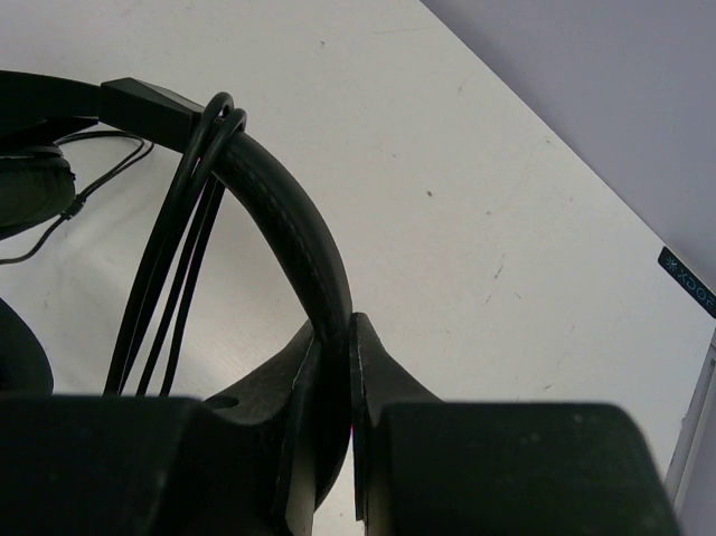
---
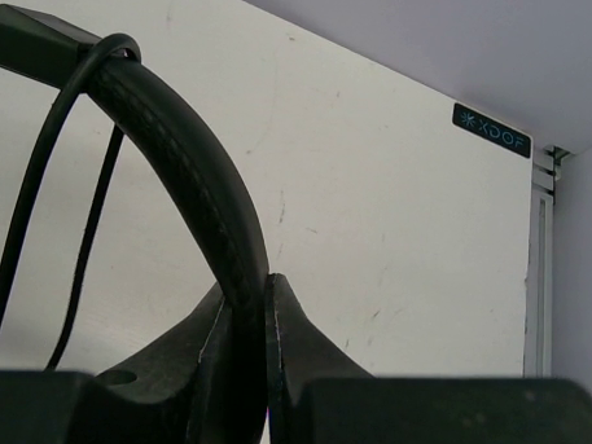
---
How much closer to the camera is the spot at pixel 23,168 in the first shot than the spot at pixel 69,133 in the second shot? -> 31.9 cm
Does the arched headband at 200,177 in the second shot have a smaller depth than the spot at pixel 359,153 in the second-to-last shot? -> yes
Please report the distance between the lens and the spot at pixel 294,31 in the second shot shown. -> 56.7 cm
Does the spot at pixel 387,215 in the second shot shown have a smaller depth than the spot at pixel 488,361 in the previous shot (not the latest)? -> no
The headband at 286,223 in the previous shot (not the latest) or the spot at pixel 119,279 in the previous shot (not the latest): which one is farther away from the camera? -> the spot at pixel 119,279 in the previous shot (not the latest)
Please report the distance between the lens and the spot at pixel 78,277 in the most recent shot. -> 38.9 cm
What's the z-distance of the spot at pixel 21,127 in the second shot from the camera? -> 42.5 cm
